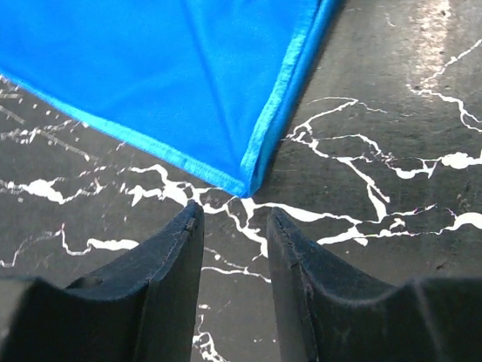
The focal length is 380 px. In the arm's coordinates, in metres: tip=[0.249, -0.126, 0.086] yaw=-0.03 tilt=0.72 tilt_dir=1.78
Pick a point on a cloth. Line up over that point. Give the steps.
Cloth: at (163, 43)
Where the gripper would land: (256, 180)
Gap right in the picture ~ -0.057 m
Gap up in the picture ~ 0.075 m
Picture right, in the arm's axes = (cos(yaw), sin(yaw)) = (cos(-0.03), sin(-0.03)) = (1.000, -0.030)
Picture up, in the arm's axes = (-sin(yaw), cos(yaw)) = (0.030, 1.000)
Move = gap right * picture right + gap up * picture up = -0.057 * (1.000, -0.030) + 0.075 * (0.030, 1.000) = (-0.055, 0.077) m
Goal = tip + move = (0.249, -0.126) + (-0.055, 0.077) = (0.194, -0.049) m
Distance to move = sqrt((-0.055)**2 + 0.077**2) = 0.095 m
Lined up already (within 0.02 m)? 0.095 >= 0.02, so no
